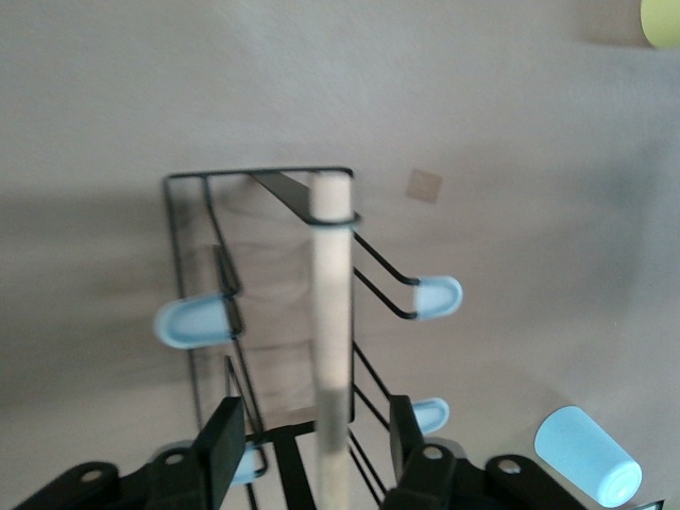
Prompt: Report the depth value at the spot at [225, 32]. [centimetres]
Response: 26.9 cm

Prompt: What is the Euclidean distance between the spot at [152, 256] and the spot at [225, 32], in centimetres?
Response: 16.1 cm

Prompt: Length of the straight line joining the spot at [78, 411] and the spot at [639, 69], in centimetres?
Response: 56.4 cm

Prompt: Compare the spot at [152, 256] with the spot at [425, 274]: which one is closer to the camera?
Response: the spot at [152, 256]

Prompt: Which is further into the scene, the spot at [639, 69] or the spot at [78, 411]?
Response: the spot at [639, 69]

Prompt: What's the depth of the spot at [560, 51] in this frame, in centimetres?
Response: 34.9 cm

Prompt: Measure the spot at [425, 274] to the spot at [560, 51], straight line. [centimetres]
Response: 22.3 cm

